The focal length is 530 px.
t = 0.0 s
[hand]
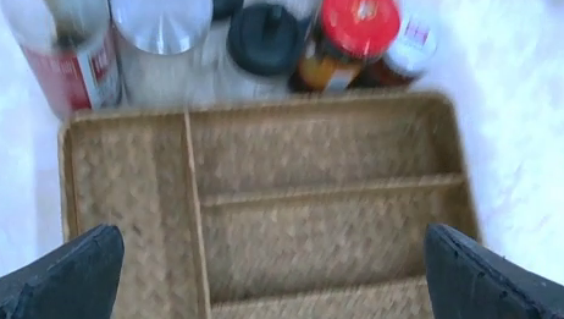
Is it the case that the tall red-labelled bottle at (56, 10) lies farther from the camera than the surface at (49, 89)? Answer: no
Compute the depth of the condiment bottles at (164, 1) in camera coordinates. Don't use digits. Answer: thirty-six centimetres
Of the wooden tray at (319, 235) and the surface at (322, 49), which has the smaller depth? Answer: the surface at (322, 49)
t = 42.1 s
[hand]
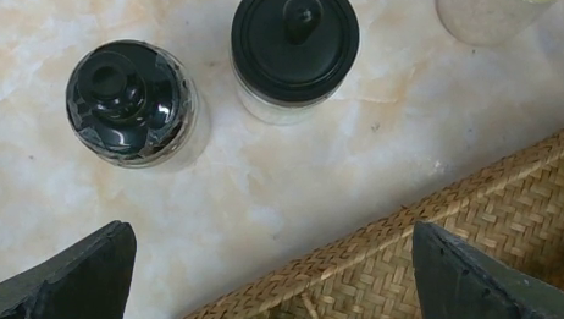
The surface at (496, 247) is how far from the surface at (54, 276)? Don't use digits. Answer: thirty-three centimetres
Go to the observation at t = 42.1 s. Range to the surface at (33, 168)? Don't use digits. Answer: thirty-five centimetres
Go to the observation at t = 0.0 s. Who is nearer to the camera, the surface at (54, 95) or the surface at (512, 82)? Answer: the surface at (54, 95)
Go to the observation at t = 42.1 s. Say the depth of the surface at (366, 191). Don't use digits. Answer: thirty-six centimetres
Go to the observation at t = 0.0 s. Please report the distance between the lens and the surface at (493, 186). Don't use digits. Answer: fifty-six centimetres
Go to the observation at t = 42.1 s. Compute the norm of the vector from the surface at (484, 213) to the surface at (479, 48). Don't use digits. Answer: eleven centimetres
